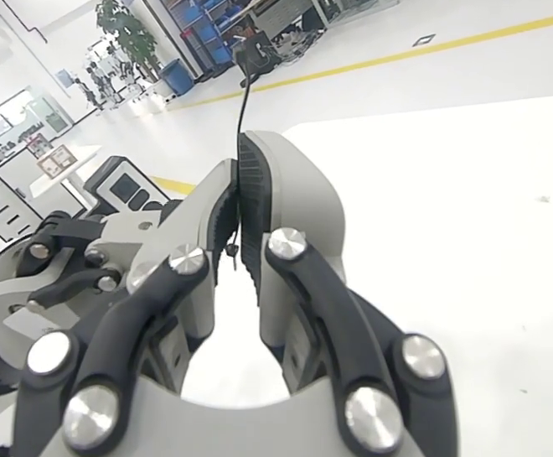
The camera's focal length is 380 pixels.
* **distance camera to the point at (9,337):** 202 millimeters
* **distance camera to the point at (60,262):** 190 millimeters
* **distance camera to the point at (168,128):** 4301 millimeters
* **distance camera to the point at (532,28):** 1912 millimeters
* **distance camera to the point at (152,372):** 79 millimeters
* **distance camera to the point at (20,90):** 5456 millimeters
